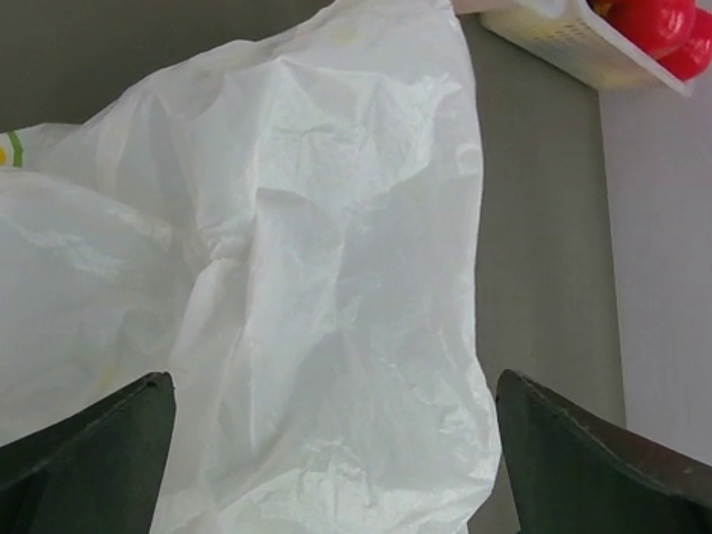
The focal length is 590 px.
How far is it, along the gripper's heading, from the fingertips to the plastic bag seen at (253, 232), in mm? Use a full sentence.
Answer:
Along where the gripper points, the separation between its tips and the plastic bag seen at (253, 232) is 78 millimeters.
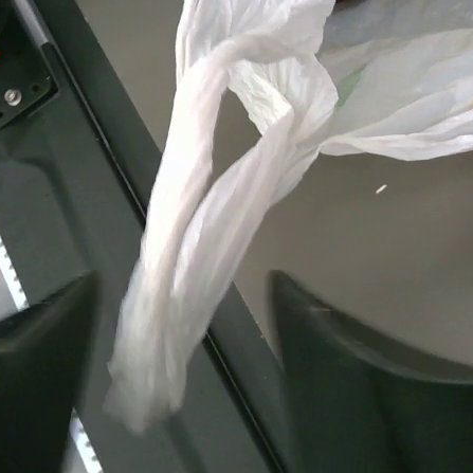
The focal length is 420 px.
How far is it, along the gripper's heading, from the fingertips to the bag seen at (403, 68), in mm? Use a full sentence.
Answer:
Along where the gripper points, the separation between its tips and the bag seen at (403, 68) is 168 millimeters.
